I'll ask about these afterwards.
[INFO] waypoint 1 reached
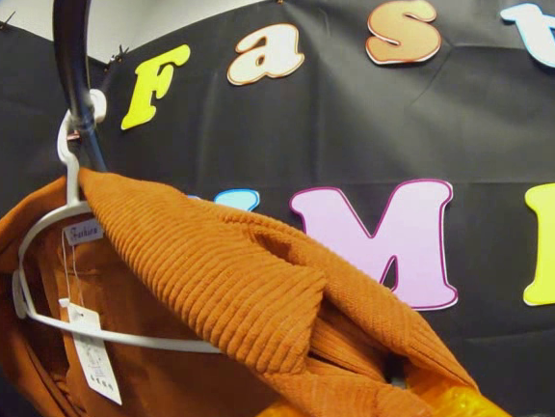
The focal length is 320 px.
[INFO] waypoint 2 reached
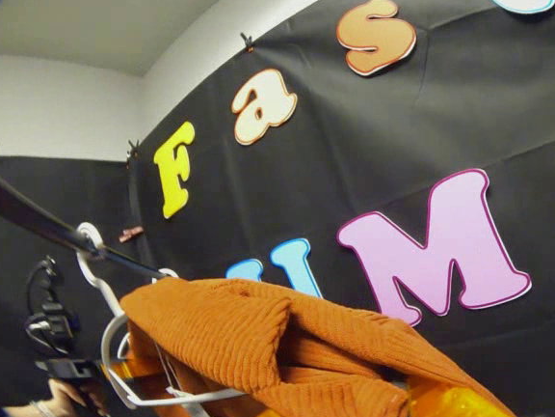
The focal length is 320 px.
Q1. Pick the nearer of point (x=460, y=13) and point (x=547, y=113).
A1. point (x=547, y=113)

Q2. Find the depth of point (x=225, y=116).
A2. 102.9 cm

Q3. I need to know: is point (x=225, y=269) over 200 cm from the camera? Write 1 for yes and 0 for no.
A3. 0

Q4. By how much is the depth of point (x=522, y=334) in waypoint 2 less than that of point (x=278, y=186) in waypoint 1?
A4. 33.0 cm

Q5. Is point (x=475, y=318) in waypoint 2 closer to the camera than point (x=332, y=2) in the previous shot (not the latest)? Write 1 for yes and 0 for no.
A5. 1

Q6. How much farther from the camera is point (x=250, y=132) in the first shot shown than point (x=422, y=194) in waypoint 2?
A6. 22.4 cm

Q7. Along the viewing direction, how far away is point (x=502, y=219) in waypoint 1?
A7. 51.6 cm

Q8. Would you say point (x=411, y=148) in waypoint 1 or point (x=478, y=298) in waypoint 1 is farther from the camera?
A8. point (x=411, y=148) in waypoint 1

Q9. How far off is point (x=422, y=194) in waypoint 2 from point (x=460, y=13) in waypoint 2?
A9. 57.8 cm

